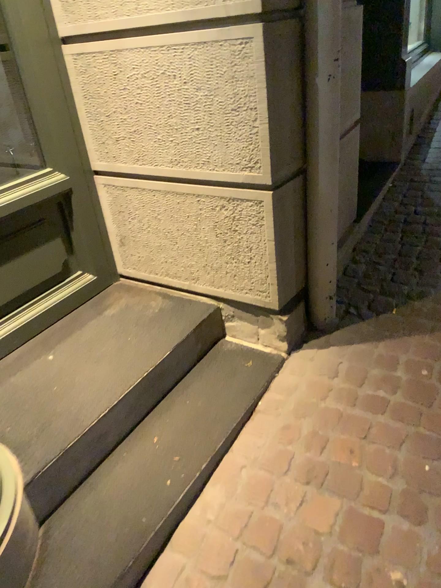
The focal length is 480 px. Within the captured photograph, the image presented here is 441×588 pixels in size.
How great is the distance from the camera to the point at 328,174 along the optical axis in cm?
164

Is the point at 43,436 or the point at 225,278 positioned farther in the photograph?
the point at 225,278

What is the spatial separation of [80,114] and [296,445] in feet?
4.71

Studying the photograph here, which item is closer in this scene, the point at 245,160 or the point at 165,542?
the point at 165,542

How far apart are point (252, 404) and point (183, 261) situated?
626 millimetres

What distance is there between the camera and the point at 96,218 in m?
2.02

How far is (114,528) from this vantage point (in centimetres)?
130

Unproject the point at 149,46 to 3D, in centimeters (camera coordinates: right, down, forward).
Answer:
(-23, -78, 156)

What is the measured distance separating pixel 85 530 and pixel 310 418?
0.76 metres

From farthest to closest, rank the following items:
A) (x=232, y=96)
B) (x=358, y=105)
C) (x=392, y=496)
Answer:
(x=358, y=105)
(x=232, y=96)
(x=392, y=496)

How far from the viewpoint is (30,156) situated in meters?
2.40

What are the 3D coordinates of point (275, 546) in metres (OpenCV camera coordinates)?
(0.15, 0.68, 1.28)

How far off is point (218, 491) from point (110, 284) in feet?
3.51

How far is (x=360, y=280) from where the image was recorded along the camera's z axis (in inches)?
85.8

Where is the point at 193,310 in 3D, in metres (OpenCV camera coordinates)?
(-0.11, 0.09, 1.95)

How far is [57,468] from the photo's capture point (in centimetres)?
136

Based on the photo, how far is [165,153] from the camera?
1734mm

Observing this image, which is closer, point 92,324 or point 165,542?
point 165,542

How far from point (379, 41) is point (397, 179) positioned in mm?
829

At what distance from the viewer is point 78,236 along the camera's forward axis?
199cm

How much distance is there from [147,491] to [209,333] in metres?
0.69

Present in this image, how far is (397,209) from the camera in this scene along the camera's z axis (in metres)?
2.73

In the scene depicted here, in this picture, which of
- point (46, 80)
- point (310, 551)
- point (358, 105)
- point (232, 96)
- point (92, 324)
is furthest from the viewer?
point (358, 105)
